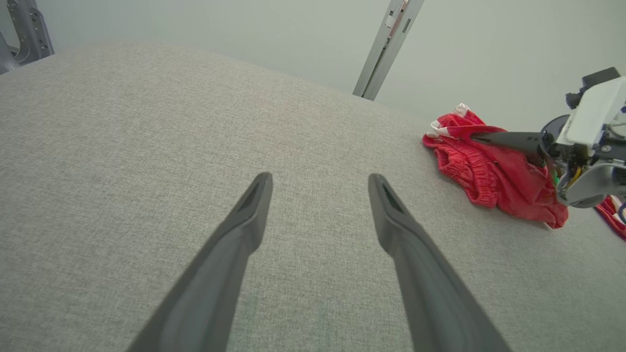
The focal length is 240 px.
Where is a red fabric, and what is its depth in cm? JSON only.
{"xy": [503, 182], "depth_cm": 26.8}
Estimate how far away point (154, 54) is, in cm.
34.8
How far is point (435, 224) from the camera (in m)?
0.24
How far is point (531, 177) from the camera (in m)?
0.26
